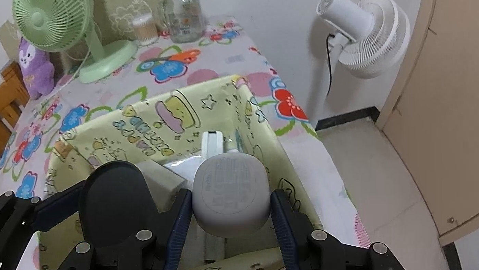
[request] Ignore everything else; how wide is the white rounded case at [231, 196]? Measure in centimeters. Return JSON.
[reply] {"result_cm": 4.3}
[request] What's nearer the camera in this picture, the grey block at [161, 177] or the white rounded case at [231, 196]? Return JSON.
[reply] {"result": "white rounded case"}
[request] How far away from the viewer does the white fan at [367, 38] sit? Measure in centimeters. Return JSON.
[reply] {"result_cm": 44.5}
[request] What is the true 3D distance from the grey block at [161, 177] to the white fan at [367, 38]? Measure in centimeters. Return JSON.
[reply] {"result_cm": 60.0}
